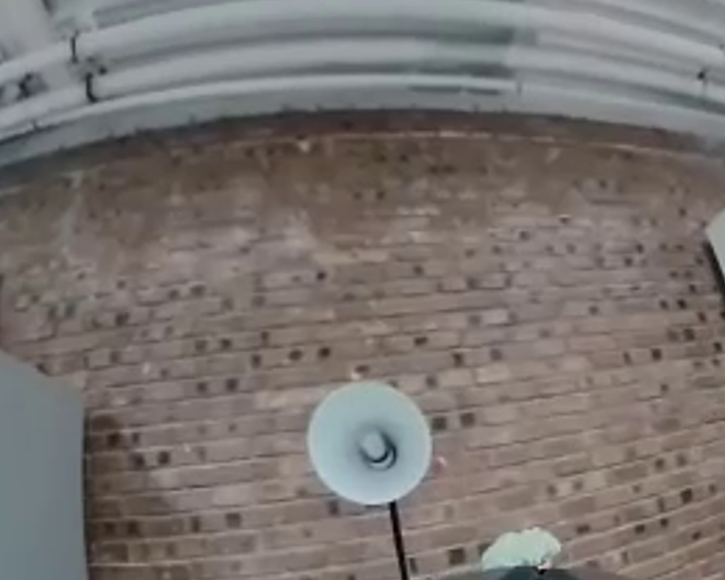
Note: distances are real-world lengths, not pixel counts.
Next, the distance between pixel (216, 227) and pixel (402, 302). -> Just about 66 cm.
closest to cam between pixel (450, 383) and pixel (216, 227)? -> That's pixel (450, 383).
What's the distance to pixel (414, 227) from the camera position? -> 137 cm.
